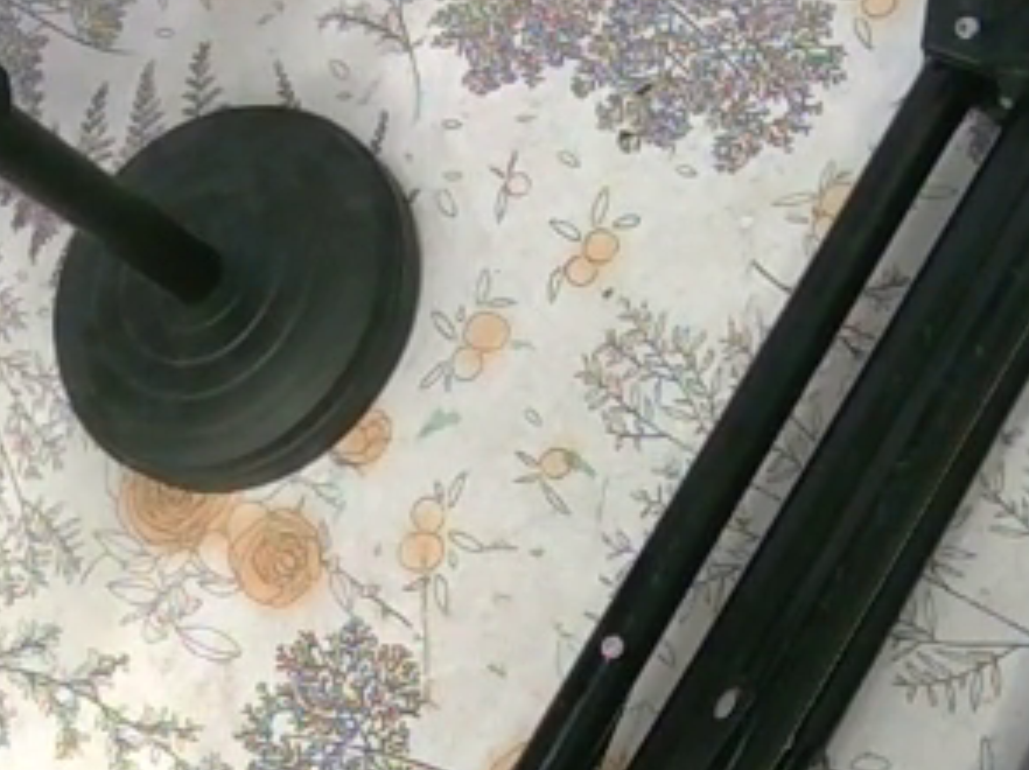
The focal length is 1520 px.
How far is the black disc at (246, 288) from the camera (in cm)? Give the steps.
Physical size ≈ 11.1 cm
Edge pixels: (96, 439), (375, 159)
Size in pixels = √((375 − 96)² + (439 − 159)²) = 395 px
Distance = focal length × physical size / size in pixels = 1520 × 11.1 / 395 = 42.7 cm
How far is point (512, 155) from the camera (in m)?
0.41
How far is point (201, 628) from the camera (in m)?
0.42
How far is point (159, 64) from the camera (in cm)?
46.8
